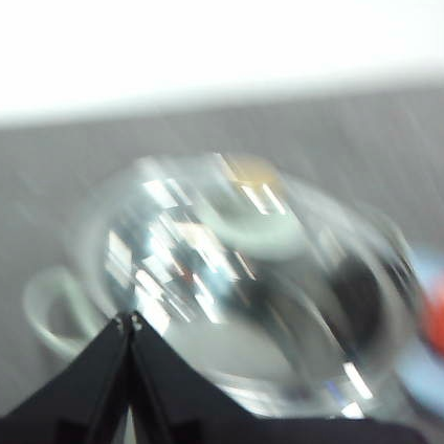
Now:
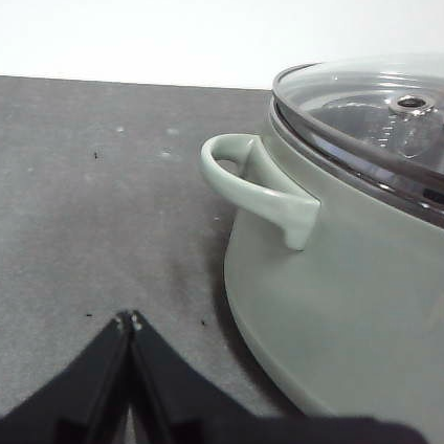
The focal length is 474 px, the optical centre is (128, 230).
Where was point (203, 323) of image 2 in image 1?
hidden
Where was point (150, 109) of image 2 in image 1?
[19, 167]
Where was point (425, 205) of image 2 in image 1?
hidden
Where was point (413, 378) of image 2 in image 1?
out of view
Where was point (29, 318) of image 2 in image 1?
out of view
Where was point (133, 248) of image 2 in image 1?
[13, 334]
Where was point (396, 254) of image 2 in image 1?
hidden
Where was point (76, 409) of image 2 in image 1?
on the gripper
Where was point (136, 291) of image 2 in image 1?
[18, 377]
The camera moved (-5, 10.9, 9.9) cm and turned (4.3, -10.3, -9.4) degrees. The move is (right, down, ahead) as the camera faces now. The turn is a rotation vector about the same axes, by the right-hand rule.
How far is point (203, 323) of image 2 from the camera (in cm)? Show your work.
In image 1: hidden, so can't triangulate
Depth ≈ 30.5 cm
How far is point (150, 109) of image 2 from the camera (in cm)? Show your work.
In image 1: (19, 167)
Lens distortion: small
Without the rotation = (19, 167) rotated by (-4.3, 10.3, 9.4) degrees = (115, 194)
Disparity in y = 194 − 109 = 85 px
Pixels from centre = 194 − 230 = -36 px
Depth = (focal length × move down − pixels from centre × move ahead) ÷ disparity = (474 × 10.9 − (-36) × 9.9) ÷ 85 = (5166.6 − (-356.4)) ÷ 85 = 5523 ÷ 85 = 65.0 cm
